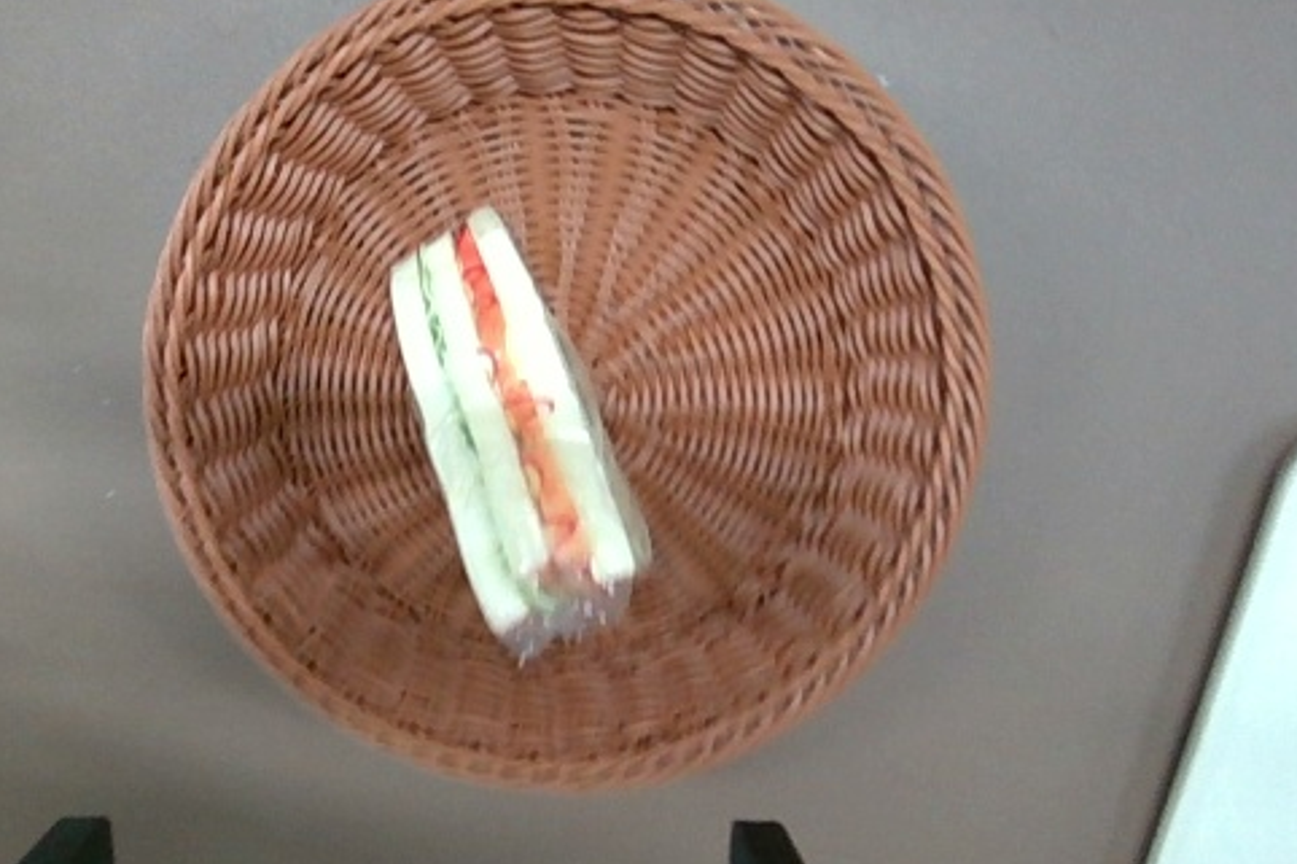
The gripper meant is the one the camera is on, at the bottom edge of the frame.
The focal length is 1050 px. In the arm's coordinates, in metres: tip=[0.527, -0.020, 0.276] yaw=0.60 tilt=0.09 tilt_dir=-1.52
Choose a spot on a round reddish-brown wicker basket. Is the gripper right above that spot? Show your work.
Round reddish-brown wicker basket: at (735, 219)
Where the gripper would land: (486, 556)
Gap right in the image ≈ 0.087 m
Gap up in the image ≈ 0.098 m
Image right, in the arm's axes = (cos(yaw), sin(yaw)) = (cos(0.60), sin(0.60)) = (0.825, 0.565)
Image up, in the arm's axes = (-sin(yaw), cos(yaw)) = (-0.565, 0.825)
Move = gap right × image right + gap up × image up = 0.087 × (0.825, 0.565) + 0.098 × (-0.565, 0.825) = (0.016, 0.130) m
New position = tip + move = (0.527, -0.020) + (0.016, 0.130) = (0.543, 0.110) m
Distance to move = √(0.016² + 0.130²) = 0.131 m
Lined up (within 0.02 m)? 0.131 ≥ 0.02, so no
